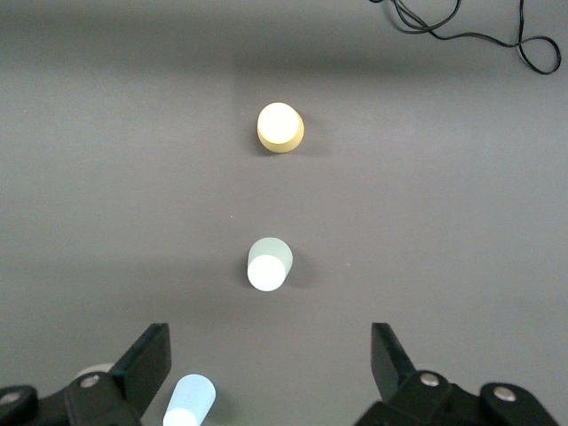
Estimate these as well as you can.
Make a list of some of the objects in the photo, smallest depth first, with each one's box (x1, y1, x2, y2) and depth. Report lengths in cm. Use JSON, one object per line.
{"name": "white round object", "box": [257, 102, 304, 153], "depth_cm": 47.6}
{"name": "white round object", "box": [248, 237, 293, 291], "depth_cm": 50.5}
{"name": "light blue cylinder", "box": [163, 375, 216, 426], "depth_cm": 58.2}

